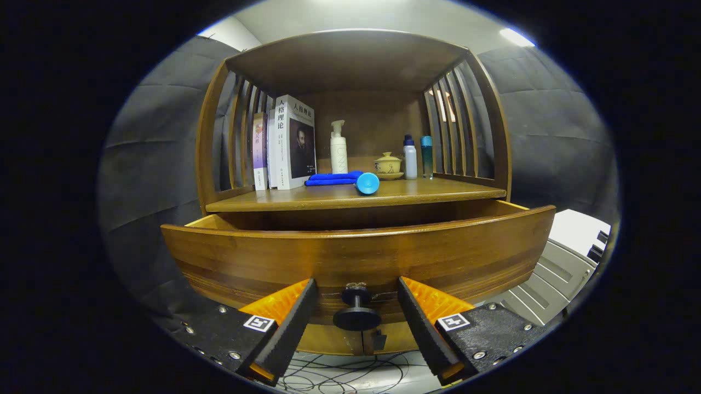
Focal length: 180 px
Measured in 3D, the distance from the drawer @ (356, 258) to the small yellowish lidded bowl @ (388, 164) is 34.8 cm.
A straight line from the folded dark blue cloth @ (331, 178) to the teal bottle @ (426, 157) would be 28.0 cm long.
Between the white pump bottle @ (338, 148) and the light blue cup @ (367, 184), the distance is 24.0 cm.
